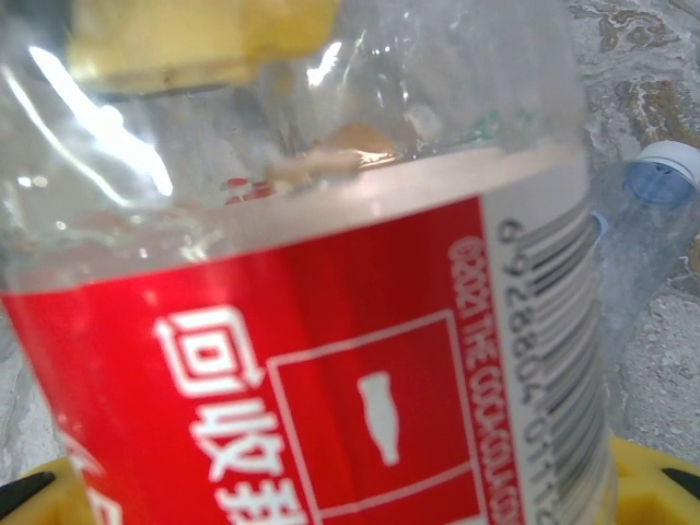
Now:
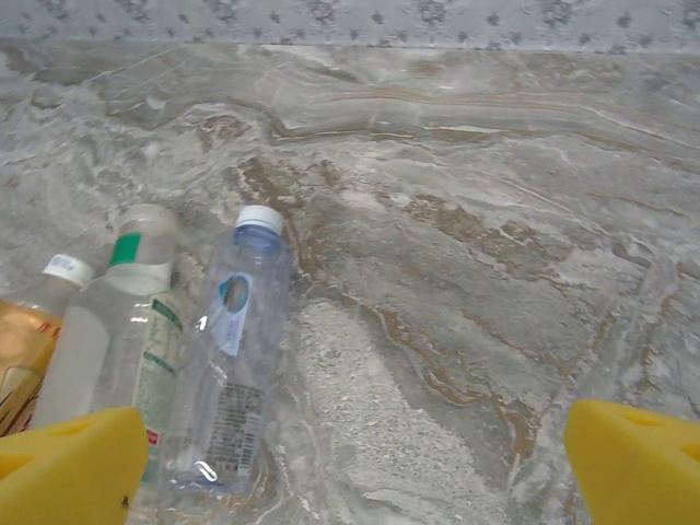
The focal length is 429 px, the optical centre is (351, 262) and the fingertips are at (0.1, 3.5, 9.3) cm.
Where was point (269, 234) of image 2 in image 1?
[684, 188]
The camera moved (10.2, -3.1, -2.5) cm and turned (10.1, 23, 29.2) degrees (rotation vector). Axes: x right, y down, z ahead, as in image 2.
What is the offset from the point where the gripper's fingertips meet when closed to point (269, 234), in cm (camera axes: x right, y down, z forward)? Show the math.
Match in image 1: (684, 188)
Lens distortion: small
Without the rotation = (684, 188) rotated by (-10.1, -23, -29.2) degrees = (421, 184)
Parallax in x = 421 − 269 = 152 px
Pixels from centre = 421 − 351 = 70 px
Depth = (focal length × move right − pixels from centre × move ahead) / parallax = (429 × 10.2 − 70 × (-2.5)) / 152 = (4375.8 − (-175)) / 152 = 4550.8 / 152 = 29.9 cm
Right of the camera = (x − centre x) × depth / focal length = (269 − 351) × 29.9 / 429 = -5.7 cm
Down from the camera = (y − centre y) × depth / focal length = (234 − 262) × 29.9 / 429 = -2.0 cm
Offset = (right, down, depth) − fingertips = (-5.7, -2.0, 29.9) − (0.1, 3.5, 9.3) = (-5.8, -5.5, 20.6) cm
If I closed now, would that point be between the fingertips? no
